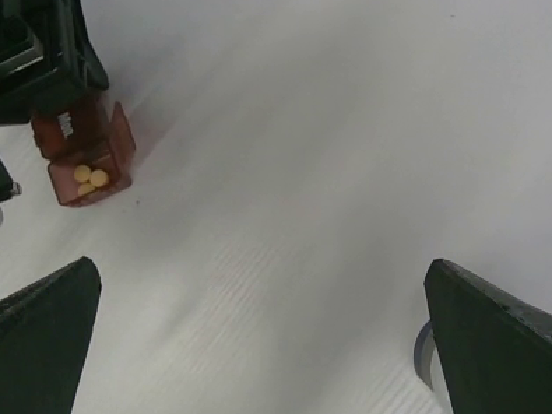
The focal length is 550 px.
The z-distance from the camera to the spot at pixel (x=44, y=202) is 32.5 cm.
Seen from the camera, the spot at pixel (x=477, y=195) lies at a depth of 29.7 cm.
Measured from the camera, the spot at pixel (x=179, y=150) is 32.0 cm away.
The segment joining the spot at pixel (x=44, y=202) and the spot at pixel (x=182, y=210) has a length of 8.5 cm.
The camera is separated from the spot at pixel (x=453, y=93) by 30.7 cm.
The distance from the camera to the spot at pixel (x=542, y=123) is 29.8 cm.
